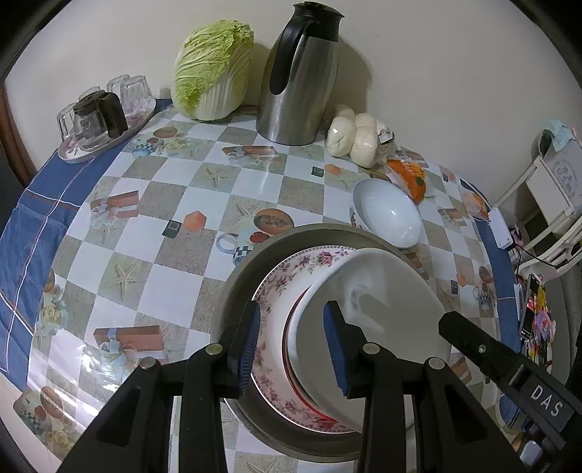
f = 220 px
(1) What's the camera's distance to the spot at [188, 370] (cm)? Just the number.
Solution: 6.6
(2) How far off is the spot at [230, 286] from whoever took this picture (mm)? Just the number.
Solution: 184
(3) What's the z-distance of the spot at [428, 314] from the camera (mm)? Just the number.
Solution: 137
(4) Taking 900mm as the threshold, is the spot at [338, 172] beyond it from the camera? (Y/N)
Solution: N
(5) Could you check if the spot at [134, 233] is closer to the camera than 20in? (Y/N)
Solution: Y
